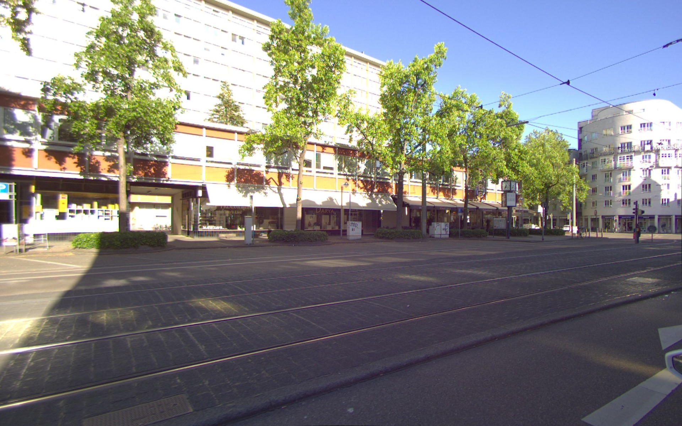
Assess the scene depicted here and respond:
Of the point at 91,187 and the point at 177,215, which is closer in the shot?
the point at 91,187

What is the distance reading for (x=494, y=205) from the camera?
48645mm

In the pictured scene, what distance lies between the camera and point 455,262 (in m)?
11.7

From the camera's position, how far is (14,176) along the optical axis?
66.5 ft

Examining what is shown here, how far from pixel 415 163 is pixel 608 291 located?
24170mm

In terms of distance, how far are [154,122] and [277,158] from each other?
8174mm

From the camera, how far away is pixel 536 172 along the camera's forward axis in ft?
145

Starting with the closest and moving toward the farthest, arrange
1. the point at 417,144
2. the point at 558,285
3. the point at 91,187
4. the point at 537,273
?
the point at 558,285, the point at 537,273, the point at 91,187, the point at 417,144

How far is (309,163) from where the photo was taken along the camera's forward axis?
1194 inches

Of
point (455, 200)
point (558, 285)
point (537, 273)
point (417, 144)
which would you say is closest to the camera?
point (558, 285)

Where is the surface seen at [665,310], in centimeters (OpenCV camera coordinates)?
(539, 153, 586)

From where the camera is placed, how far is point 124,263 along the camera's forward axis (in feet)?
41.8

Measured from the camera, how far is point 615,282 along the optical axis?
8035 millimetres

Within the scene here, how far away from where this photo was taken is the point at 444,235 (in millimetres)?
32863

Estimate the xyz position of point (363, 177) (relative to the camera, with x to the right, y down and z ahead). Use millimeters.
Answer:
(1865, -3421, 32957)

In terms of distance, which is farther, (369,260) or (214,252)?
(214,252)

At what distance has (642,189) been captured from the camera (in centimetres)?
6917

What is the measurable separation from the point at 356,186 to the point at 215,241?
14798 mm

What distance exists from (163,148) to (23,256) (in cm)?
850

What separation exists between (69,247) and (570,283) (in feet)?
65.6

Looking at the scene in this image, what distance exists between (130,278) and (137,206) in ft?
164

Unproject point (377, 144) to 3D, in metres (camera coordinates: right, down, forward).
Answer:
(2.94, -5.92, 30.21)

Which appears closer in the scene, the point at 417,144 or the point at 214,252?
the point at 214,252
